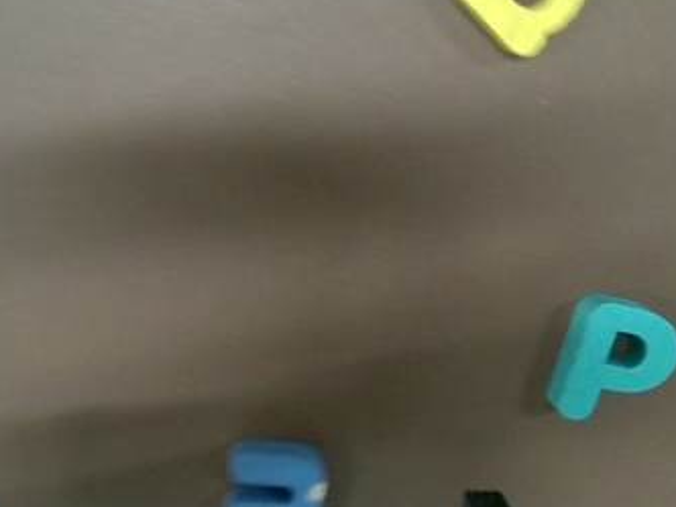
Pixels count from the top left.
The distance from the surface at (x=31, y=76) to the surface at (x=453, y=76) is 0.097 meters.
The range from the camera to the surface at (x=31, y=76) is 0.173 meters.
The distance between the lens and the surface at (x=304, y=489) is 0.200 meters.
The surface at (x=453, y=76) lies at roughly 0.183 meters from the camera.
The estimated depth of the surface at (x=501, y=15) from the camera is 0.175 meters.
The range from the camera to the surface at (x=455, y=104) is 0.185 meters.
